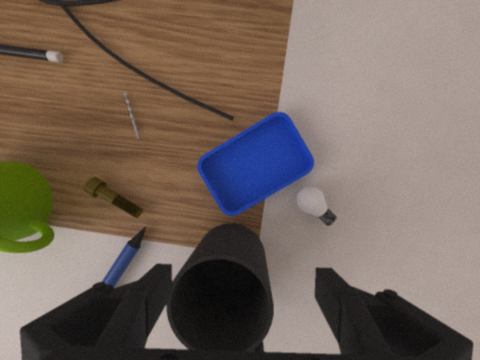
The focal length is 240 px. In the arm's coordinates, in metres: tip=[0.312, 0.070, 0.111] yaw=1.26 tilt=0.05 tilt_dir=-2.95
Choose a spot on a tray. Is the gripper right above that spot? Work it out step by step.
Tray: pixel (255, 163)
Spot straight below the gripper: (247, 221)
Gap right in the picture ≈ 0.008 m
Gap up in the picture ≈ 0.061 m
Picture right, in the arm's axes = (cos(yaw), sin(yaw)) = (cos(1.26), sin(1.26)) = (0.306, 0.952)
Picture up, in the arm's axes = (-sin(yaw), cos(yaw)) = (-0.952, 0.306)
Move = gap right × picture right + gap up × picture up = 0.008 × (0.306, 0.952) + 0.061 × (-0.952, 0.306) = (-0.056, 0.026) m
Target = tip + move = (0.312, 0.070) + (-0.056, 0.026) = (0.256, 0.096) m
Length of the move = √((-0.056)² + 0.026²) = 0.062 m
Lined up (within 0.02 m)? 0.062 ≥ 0.02, so no
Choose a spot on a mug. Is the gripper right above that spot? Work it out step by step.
Mug: pixel (223, 292)
Spot straight below the gripper: (247, 221)
Gap right in the picture ≈ -0.024 m
Gap up in the picture ≈ -0.073 m
Picture right, in the arm's axes = (cos(yaw), sin(yaw)) = (cos(1.26), sin(1.26)) = (0.306, 0.952)
Picture up, in the arm's axes = (-sin(yaw), cos(yaw)) = (-0.952, 0.306)
Move = gap right × picture right + gap up × picture up = -0.024 × (0.306, 0.952) + (-0.073) × (-0.952, 0.306) = (0.062, -0.045) m
Target = tip + move = (0.312, 0.070) + (0.062, -0.045) = (0.374, 0.025) m
Length of the move = √(0.062² + (-0.045)²) = 0.077 m
Lined up (within 0.02 m)? 0.077 ≥ 0.02, so no
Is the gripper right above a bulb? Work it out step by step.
Bulb: pixel (315, 204)
Spot straight below the gripper: (247, 221)
Gap right in the picture ≈ 0.064 m
Gap up in the picture ≈ 0.023 m
Picture right, in the arm's axes = (cos(yaw), sin(yaw)) = (cos(1.26), sin(1.26)) = (0.306, 0.952)
Picture up, in the arm's axes = (-sin(yaw), cos(yaw)) = (-0.952, 0.306)
Move = gap right × picture right + gap up × picture up = 0.064 × (0.306, 0.952) + 0.023 × (-0.952, 0.306) = (-0.002, 0.068) m
Target = tip + move = (0.312, 0.070) + (-0.002, 0.068) = (0.310, 0.138) m
Length of the move = √((-0.002)² + 0.068²) = 0.068 m
Lined up (within 0.02 m)? 0.068 ≥ 0.02, so no
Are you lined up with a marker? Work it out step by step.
Marker: pixel (124, 259)
Spot straight below the gripper: (247, 221)
Gap right in the picture ≈ -0.127 m
Gap up in the picture ≈ -0.040 m
Picture right, in the arm's axes = (cos(yaw), sin(yaw)) = (cos(1.26), sin(1.26)) = (0.306, 0.952)
Picture up, in the arm's axes = (-sin(yaw), cos(yaw)) = (-0.952, 0.306)
Move = gap right × picture right + gap up × picture up = -0.127 × (0.306, 0.952) + (-0.040) × (-0.952, 0.306) = (-0.001, -0.133) m
Target = tip + move = (0.312, 0.070) + (-0.001, -0.133) = (0.311, -0.063) m
Length of the move = √((-0.001)² + (-0.133)²) = 0.133 m
Lined up (within 0.02 m)? 0.133 ≥ 0.02, so no
